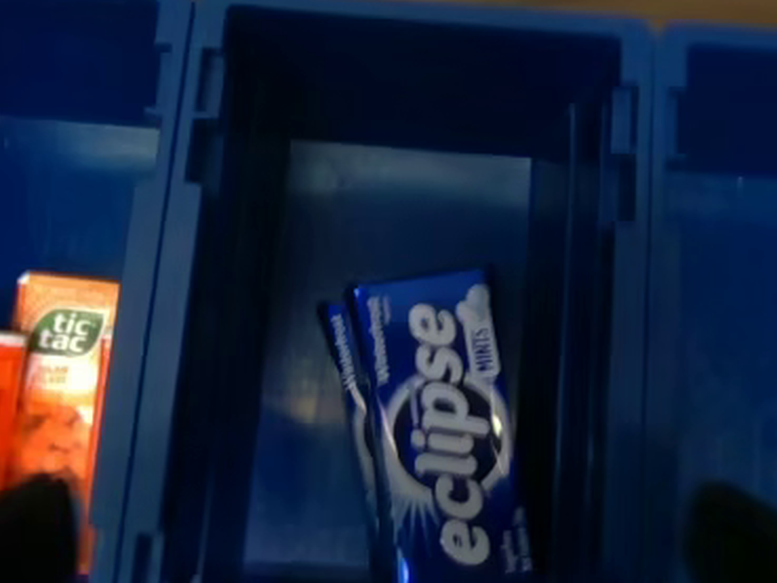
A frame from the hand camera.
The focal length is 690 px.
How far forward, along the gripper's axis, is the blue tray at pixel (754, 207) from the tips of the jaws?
Around 13.6cm.

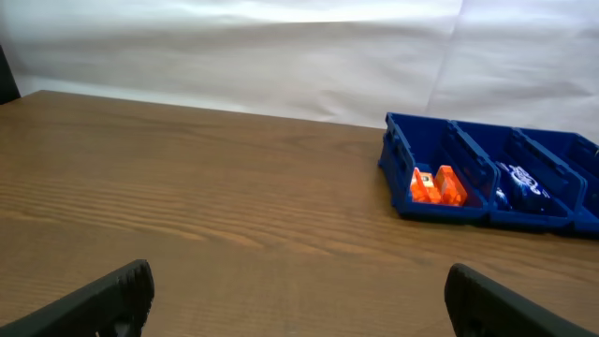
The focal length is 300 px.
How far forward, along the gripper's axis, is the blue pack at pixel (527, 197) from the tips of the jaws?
Around 25.5cm.

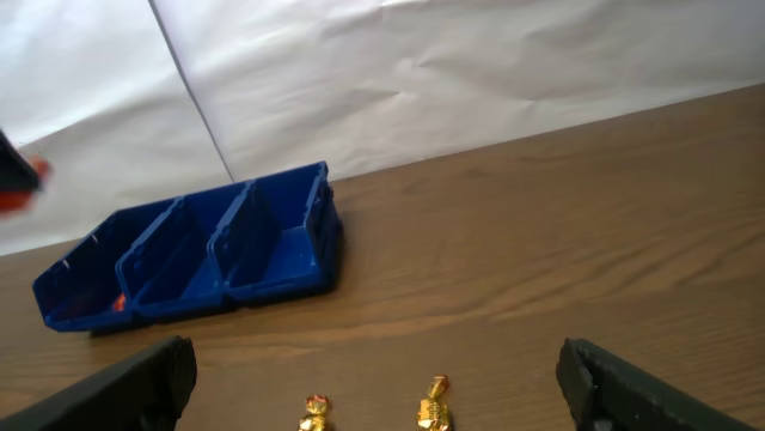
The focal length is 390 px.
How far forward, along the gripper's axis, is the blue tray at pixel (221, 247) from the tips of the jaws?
Around 24.4cm.

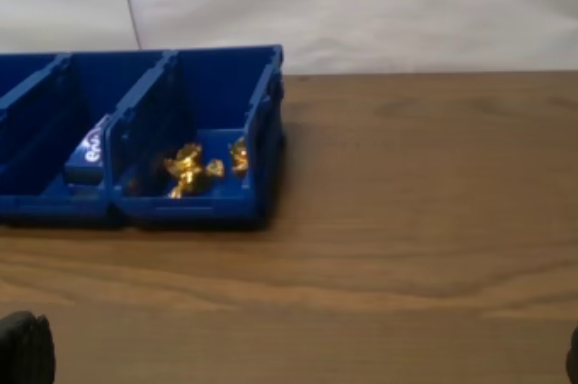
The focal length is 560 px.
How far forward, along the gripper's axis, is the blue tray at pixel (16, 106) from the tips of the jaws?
Around 30.0cm.

